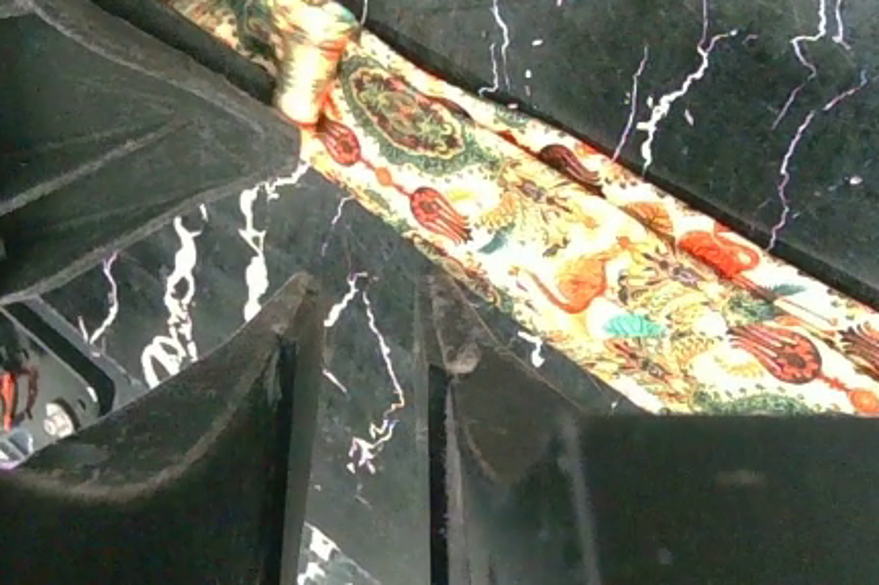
Fingertips to the cloth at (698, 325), what's the distance (cm)?
Answer:
7.6
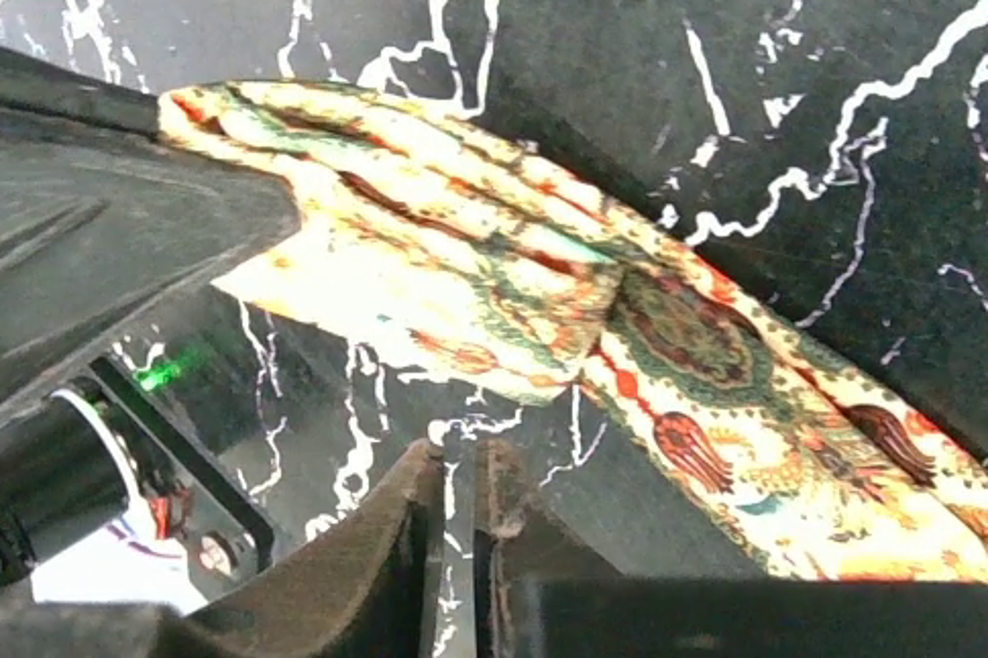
Fingertips to the cloth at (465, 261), what's the distance (cm)?
Answer:
3.7
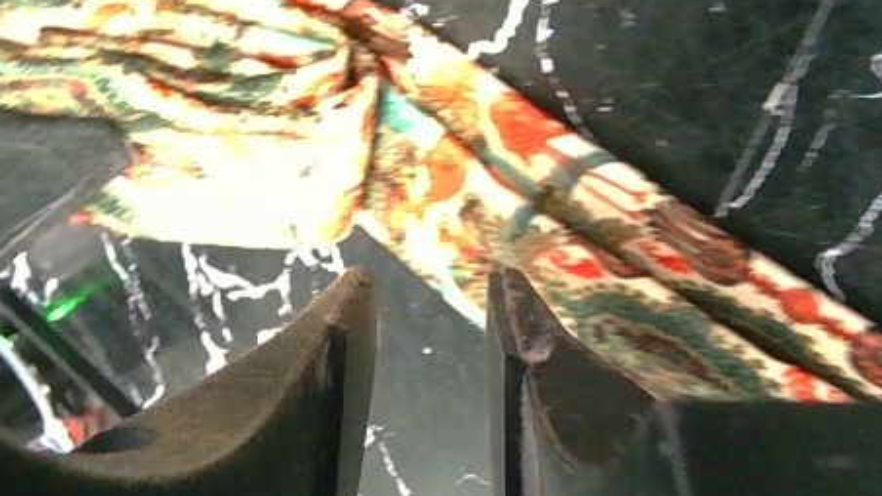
Fingertips to the cloth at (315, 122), what's the distance (cm)?
Answer:
3.7
